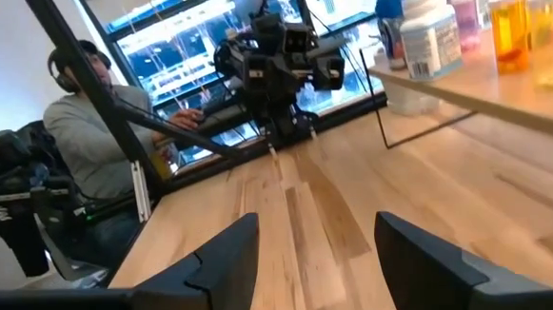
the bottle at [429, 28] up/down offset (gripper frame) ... up by 3.2in
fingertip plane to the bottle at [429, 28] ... 9.1in
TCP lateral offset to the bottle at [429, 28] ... right by 4.8in
